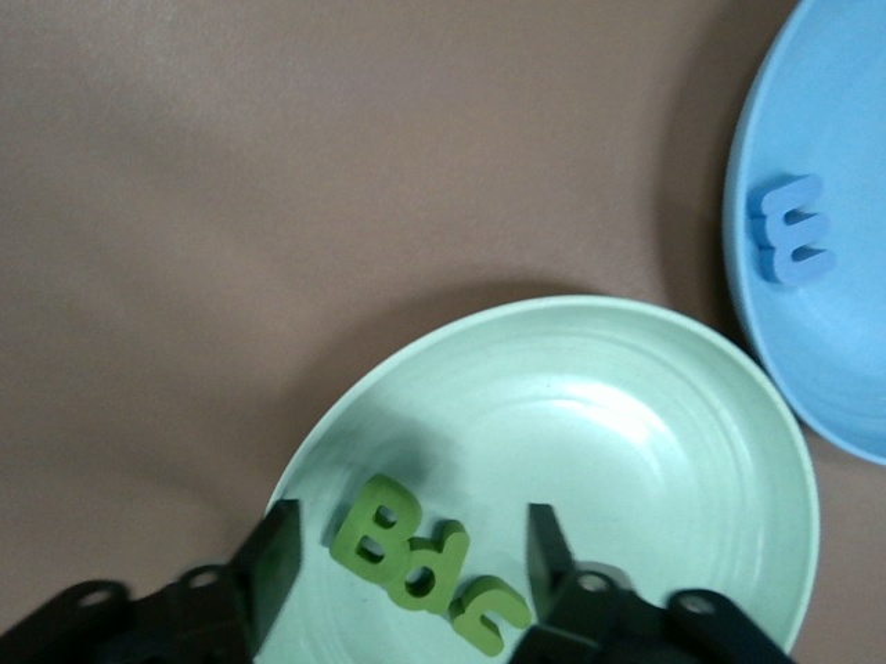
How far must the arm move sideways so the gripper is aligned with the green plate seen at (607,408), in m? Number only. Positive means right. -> +0.067
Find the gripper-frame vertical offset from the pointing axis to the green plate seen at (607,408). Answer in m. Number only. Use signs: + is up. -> +0.035
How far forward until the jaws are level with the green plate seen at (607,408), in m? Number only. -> 0.029
